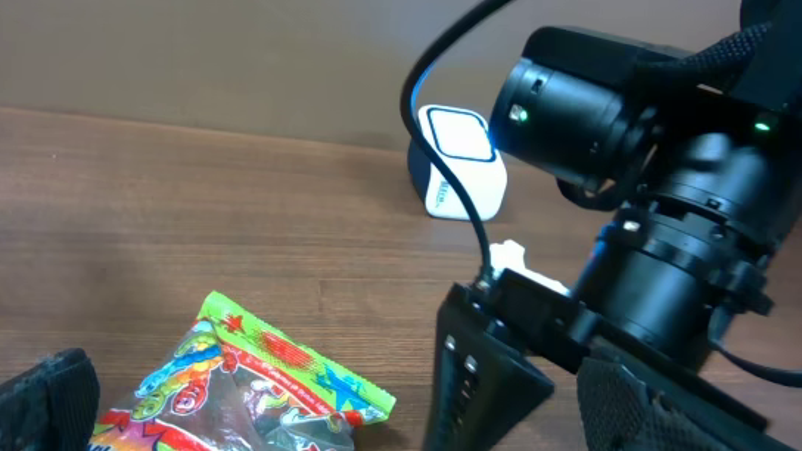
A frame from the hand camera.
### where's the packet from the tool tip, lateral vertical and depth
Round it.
Left 2 inches / down 6 inches / forward 5 inches.

